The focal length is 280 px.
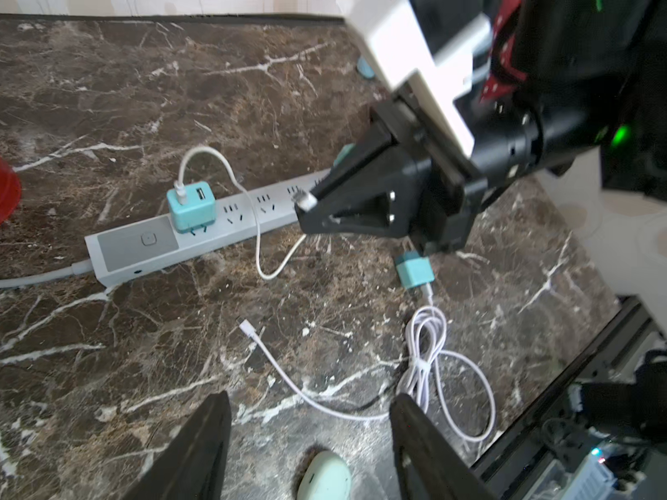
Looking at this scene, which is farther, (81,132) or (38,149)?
(81,132)

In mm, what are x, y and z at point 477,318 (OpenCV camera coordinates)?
(213, 96, 443)

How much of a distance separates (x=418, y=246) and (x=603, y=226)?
2.082 feet

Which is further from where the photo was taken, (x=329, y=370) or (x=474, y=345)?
(x=474, y=345)

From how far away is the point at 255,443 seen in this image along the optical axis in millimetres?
273

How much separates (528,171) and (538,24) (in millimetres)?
76

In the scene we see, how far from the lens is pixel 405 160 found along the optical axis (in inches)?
6.61

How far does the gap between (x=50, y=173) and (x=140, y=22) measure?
0.27 metres

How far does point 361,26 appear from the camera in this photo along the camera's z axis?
0.399ft

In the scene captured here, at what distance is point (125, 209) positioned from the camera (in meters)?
0.30

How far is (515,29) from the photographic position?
6.94 inches

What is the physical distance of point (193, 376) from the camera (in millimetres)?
270

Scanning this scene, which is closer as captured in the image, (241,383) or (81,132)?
(241,383)

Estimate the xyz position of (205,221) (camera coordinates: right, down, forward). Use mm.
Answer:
(-136, -28, 283)

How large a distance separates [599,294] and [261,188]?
2.132 ft

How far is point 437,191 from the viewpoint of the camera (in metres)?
0.18

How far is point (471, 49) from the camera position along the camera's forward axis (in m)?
0.13
